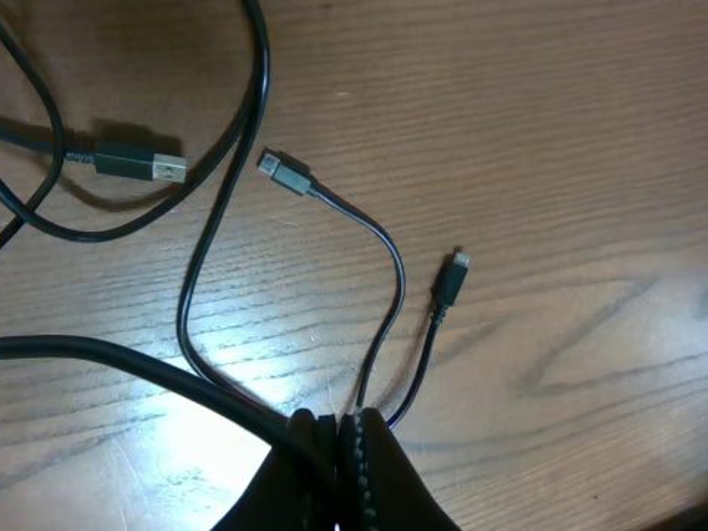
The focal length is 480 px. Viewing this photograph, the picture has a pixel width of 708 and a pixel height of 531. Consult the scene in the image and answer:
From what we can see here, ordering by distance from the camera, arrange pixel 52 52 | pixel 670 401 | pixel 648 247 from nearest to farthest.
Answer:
pixel 52 52 → pixel 648 247 → pixel 670 401

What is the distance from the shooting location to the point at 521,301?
0.269 meters

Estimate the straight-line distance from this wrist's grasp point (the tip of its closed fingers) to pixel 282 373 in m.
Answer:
0.139

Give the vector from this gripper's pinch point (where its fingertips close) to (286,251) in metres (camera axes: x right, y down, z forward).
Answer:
(-0.026, -0.040, 0.123)

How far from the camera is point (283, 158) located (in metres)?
0.209

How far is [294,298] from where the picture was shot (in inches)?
8.82

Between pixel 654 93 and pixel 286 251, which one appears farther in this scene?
pixel 654 93

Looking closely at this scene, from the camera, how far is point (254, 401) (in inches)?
8.98

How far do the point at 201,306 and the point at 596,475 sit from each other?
0.282 metres

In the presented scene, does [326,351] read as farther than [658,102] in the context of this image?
No

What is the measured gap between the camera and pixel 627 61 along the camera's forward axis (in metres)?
0.259

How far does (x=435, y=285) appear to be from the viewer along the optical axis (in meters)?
0.249

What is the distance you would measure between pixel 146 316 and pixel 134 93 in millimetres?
91

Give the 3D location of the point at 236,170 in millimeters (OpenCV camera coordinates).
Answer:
(-50, -40, 201)

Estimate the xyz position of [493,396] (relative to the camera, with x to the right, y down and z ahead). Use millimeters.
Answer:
(80, 75, 277)

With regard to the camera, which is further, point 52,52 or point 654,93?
point 654,93

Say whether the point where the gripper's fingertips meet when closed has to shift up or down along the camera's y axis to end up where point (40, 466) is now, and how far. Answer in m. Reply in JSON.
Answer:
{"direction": "down", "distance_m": 0.053}

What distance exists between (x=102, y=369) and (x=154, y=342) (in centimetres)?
2.4

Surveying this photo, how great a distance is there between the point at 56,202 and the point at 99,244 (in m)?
0.022

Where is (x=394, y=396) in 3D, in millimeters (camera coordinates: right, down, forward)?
(21, 69, 254)

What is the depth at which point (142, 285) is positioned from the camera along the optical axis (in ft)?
0.655

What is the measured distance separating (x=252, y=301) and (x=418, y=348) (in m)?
0.091

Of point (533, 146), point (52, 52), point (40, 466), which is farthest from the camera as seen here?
point (533, 146)

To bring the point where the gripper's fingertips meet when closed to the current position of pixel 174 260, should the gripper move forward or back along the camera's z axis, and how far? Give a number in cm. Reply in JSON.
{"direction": "forward", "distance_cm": 10.7}

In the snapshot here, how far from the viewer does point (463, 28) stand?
224mm

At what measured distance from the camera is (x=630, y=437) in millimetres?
325

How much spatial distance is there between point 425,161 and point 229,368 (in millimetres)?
135
